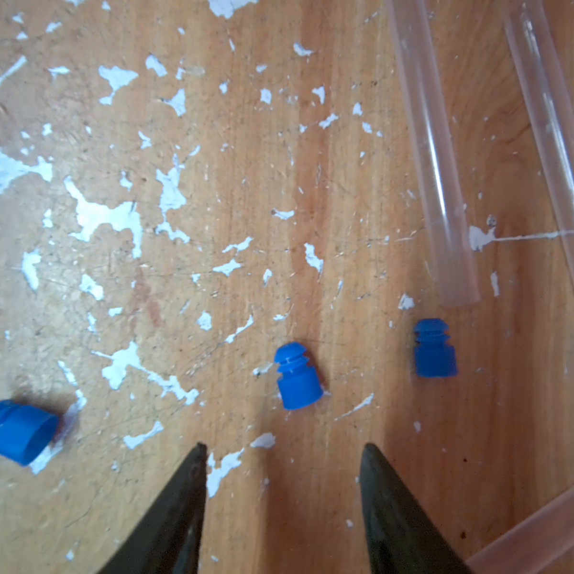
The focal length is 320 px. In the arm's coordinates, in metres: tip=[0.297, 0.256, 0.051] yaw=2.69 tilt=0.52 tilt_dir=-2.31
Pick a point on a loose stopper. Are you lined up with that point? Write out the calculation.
Loose stopper: pixel (297, 376)
Spot straight below the gripper: (272, 416)
Gap right in the image: about 0.008 m
Gap up in the image: about 0.017 m
Image right, in the arm's axes = (cos(yaw), sin(yaw)) = (cos(2.69), sin(2.69)) = (-0.900, 0.436)
Image up, in the arm's axes = (-sin(yaw), cos(yaw)) = (-0.436, -0.900)
Move = gap right * image right + gap up * image up = 0.008 * (-0.900, 0.436) + 0.017 * (-0.436, -0.900) = (-0.015, -0.012) m
Goal = tip + move = (0.297, 0.256) + (-0.015, -0.012) = (0.282, 0.244) m
Length of the move = sqrt((-0.015)^2 + (-0.012)^2) = 0.019 m
Lined up (within 0.02 m)? 0.019 < 0.02, so yes
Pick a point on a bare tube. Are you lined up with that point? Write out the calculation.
Bare tube: pixel (546, 521)
Spot straight below the gripper: (272, 416)
Gap right in the image: about 0.126 m
Gap up in the image: about -0.050 m
Image right, in the arm's axes = (cos(yaw), sin(yaw)) = (cos(2.69), sin(2.69)) = (-0.900, 0.436)
Image up, in the arm's axes = (-sin(yaw), cos(yaw)) = (-0.436, -0.900)
Move = gap right * image right + gap up * image up = 0.126 * (-0.900, 0.436) + (-0.050) * (-0.436, -0.900) = (-0.092, 0.100) m
Goal = tip + move = (0.297, 0.256) + (-0.092, 0.100) = (0.205, 0.356) m
Length of the move = sqrt((-0.092)^2 + 0.100^2) = 0.136 m
Lined up (within 0.02 m)? 0.136 >= 0.02, so no
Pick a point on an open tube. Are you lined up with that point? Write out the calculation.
Open tube: pixel (434, 163)
Spot straight below the gripper: (272, 416)
Gap right in the image: about 0.070 m
Gap up in the image: about 0.101 m
Image right, in the arm's axes = (cos(yaw), sin(yaw)) = (cos(2.69), sin(2.69)) = (-0.900, 0.436)
Image up, in the arm's axes = (-sin(yaw), cos(yaw)) = (-0.436, -0.900)
Move = gap right * image right + gap up * image up = 0.070 * (-0.900, 0.436) + 0.101 * (-0.436, -0.900) = (-0.107, -0.060) m
Goal = tip + move = (0.297, 0.256) + (-0.107, -0.060) = (0.190, 0.196) m
Length of the move = sqrt((-0.107)^2 + (-0.060)^2) = 0.123 m
Lined up (within 0.02 m)? 0.123 >= 0.02, so no
